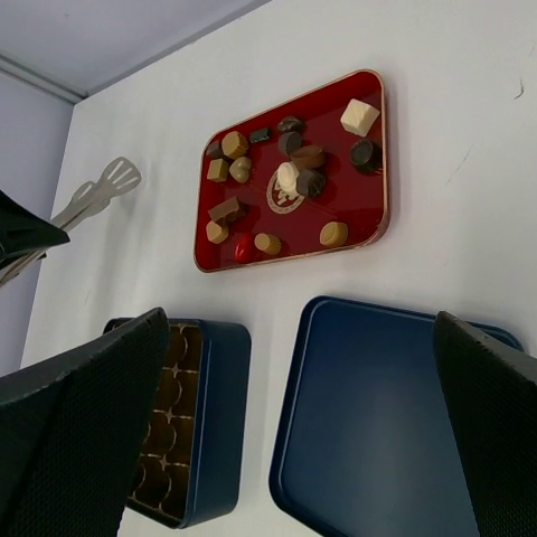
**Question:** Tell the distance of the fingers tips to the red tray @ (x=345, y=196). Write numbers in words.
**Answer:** twenty-seven centimetres

